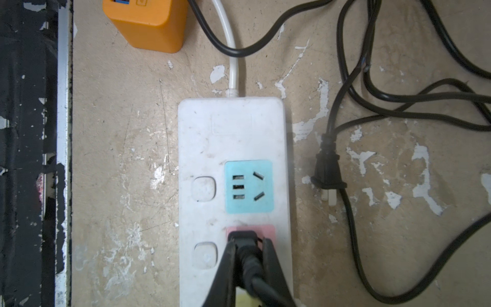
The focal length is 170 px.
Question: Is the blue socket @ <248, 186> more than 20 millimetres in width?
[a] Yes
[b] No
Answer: a

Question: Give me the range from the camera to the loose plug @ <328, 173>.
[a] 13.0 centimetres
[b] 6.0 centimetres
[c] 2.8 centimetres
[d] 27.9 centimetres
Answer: a

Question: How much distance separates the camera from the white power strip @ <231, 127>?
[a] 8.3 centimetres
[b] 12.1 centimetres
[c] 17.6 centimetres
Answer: b

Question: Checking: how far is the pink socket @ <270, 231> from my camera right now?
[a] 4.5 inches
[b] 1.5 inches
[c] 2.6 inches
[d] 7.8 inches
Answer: a

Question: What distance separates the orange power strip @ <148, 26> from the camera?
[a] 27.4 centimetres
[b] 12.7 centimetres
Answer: b

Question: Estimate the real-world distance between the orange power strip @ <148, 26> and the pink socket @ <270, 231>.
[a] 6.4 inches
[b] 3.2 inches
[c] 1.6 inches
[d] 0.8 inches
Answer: a

